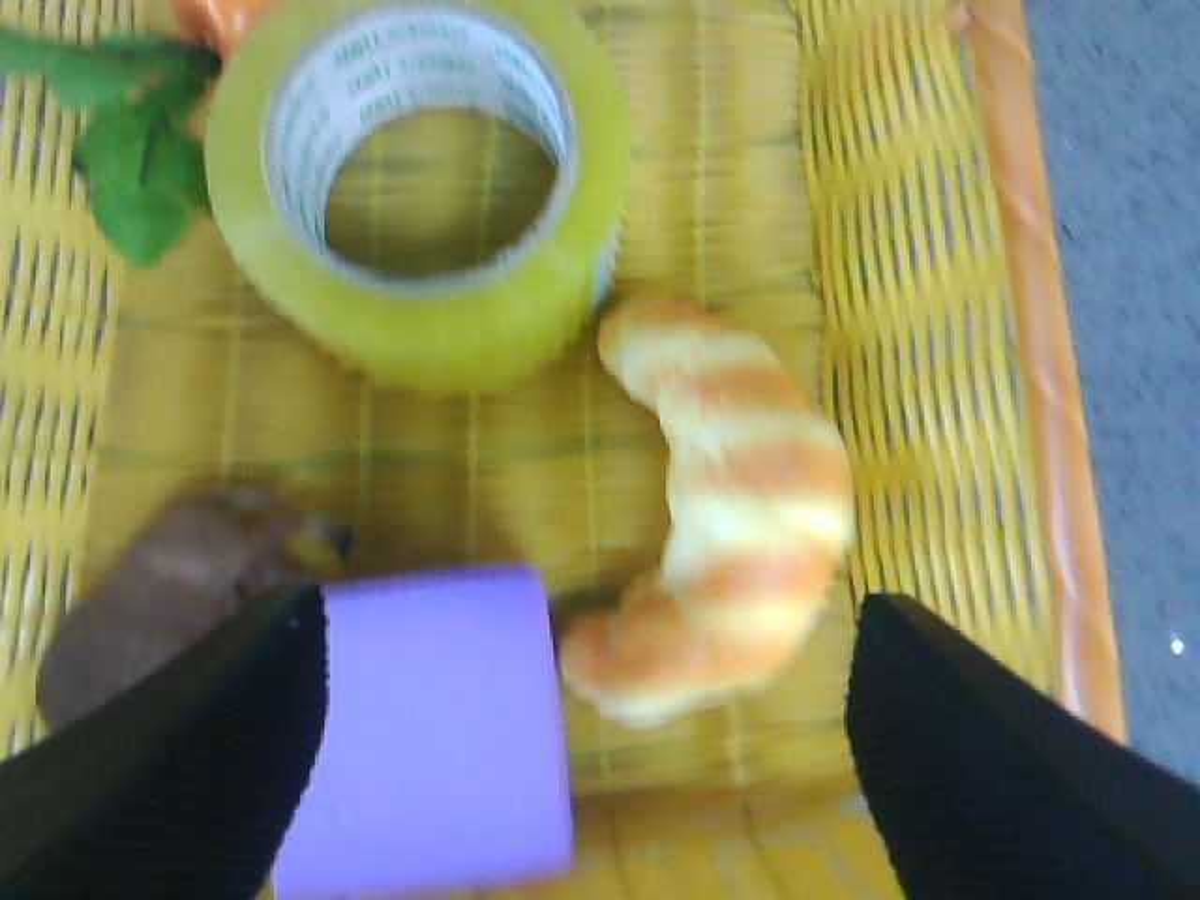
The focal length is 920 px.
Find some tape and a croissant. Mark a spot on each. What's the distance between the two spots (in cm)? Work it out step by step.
Tape: pixel (319, 74), depth ~ 25.4 cm
Croissant: pixel (705, 629), depth ~ 23.4 cm
Difference across the image ~ 18.0 cm
Depth difference = 25.4 - 23.4 = 2.0 cm
Distance = sqrt(difference across the image**2 + depth difference**2) = sqrt(18.0**2 + 2.0**2) = 18.1 cm
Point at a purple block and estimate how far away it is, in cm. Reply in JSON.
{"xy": [439, 792], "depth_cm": 19.6}
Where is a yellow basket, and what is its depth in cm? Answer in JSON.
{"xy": [839, 179], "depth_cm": 28.3}
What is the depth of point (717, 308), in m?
0.285
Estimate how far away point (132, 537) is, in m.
0.263
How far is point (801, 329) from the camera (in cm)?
28.2
